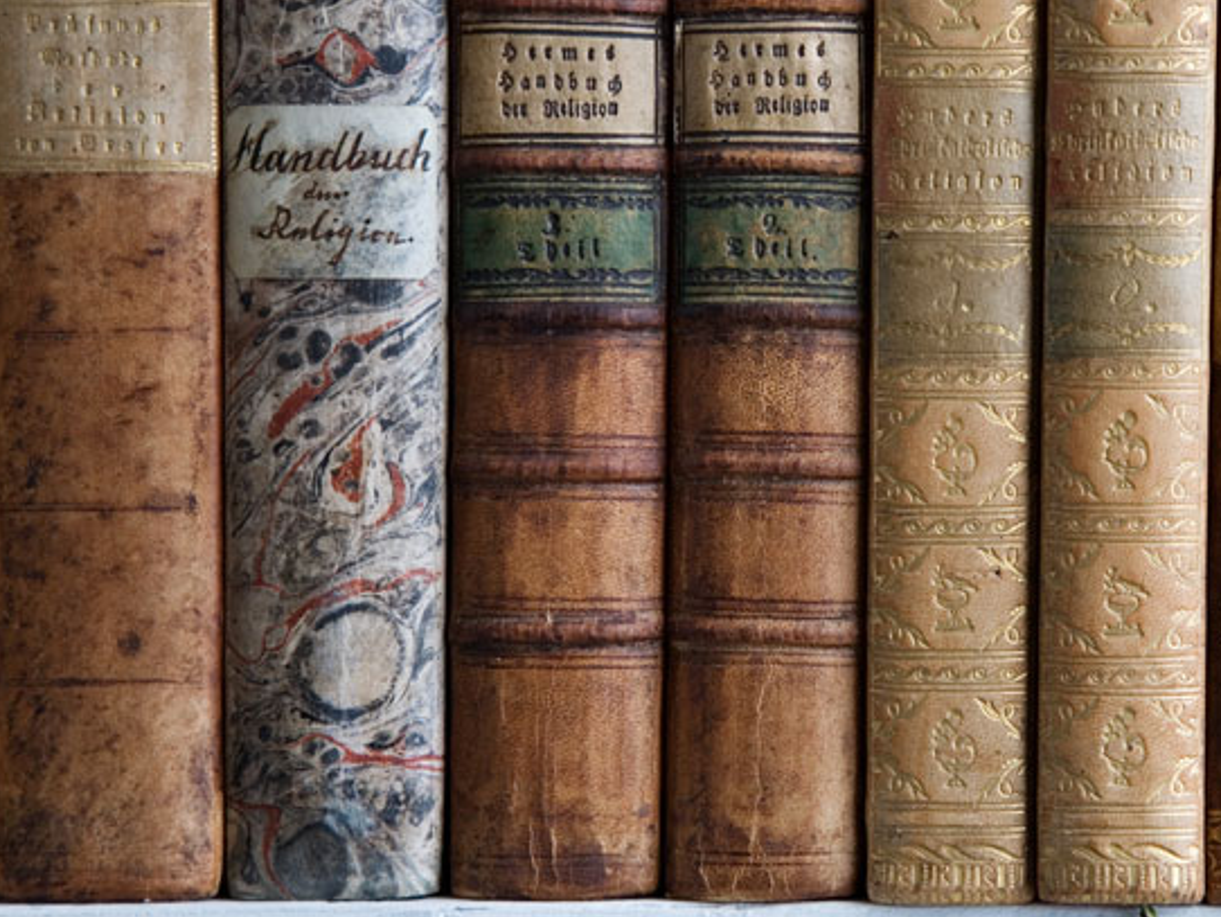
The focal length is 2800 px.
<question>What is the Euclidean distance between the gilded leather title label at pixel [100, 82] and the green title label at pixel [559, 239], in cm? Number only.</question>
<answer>8.6</answer>
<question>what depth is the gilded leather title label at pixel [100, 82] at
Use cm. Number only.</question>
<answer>49.7</answer>
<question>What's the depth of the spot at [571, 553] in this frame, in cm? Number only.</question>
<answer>50.3</answer>
